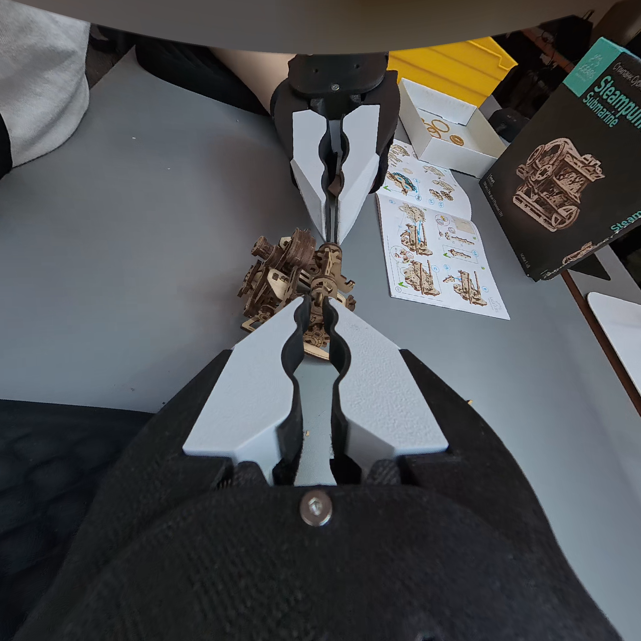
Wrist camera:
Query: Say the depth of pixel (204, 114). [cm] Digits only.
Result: 29.9
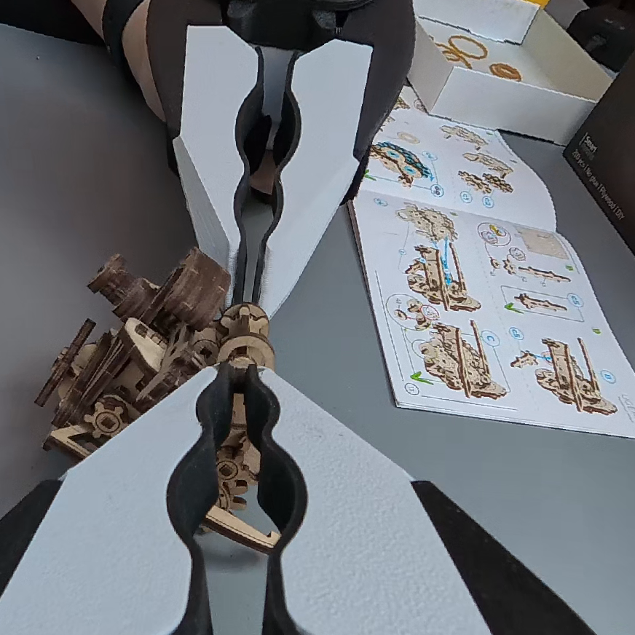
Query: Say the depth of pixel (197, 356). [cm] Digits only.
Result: 15.7
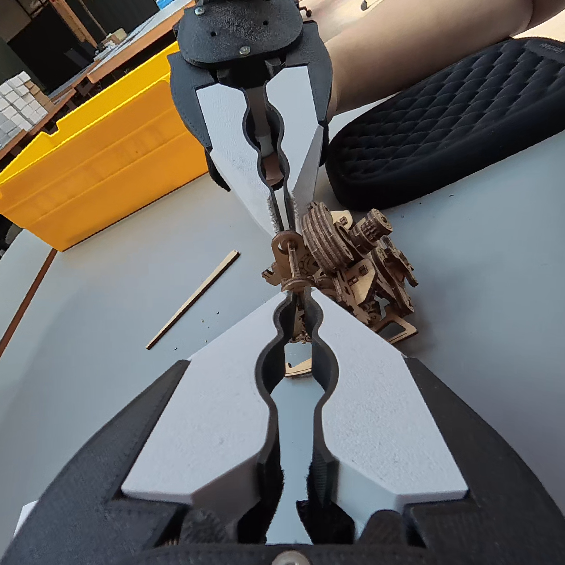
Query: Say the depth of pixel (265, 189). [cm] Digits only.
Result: 19.0
